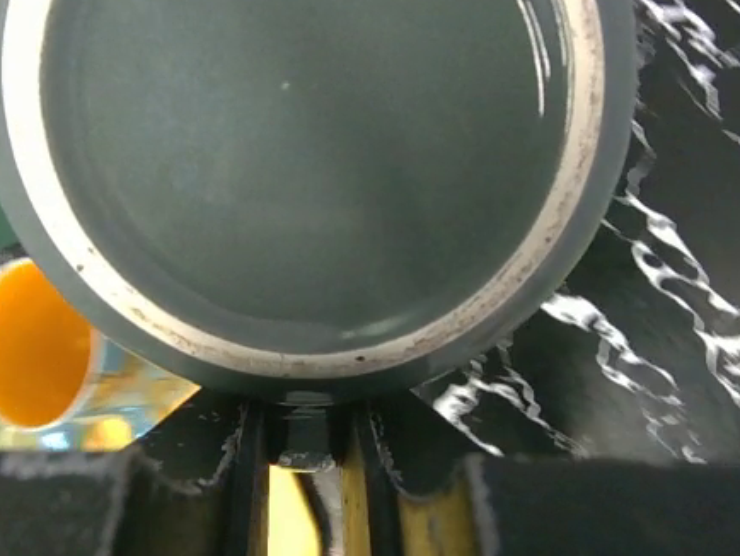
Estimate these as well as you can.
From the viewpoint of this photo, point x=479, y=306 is 8 centimeters away.
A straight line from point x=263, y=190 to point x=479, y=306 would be 3 centimeters long.
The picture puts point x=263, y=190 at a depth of 8 centimeters.
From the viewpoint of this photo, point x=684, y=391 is 35 centimeters away.
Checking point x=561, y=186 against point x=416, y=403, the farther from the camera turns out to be point x=416, y=403.
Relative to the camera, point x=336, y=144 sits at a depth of 8 centimeters.
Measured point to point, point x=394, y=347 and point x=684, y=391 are 31 centimeters apart.
